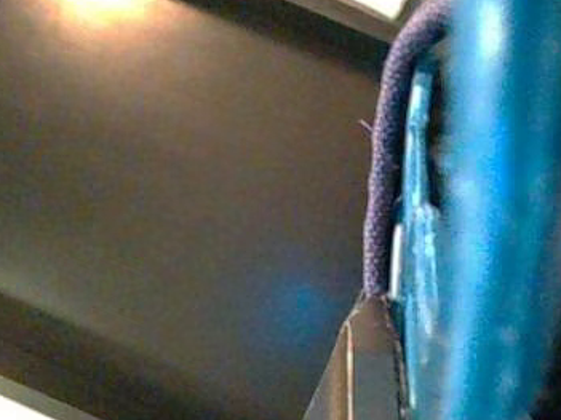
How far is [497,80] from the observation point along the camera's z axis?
0.048 m

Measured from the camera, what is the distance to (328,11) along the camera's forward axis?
88.9 cm

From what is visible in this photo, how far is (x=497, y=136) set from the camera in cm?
4.8

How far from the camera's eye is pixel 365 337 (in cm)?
7.5

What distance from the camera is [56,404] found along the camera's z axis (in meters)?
0.954

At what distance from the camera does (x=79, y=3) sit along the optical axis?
0.994 meters
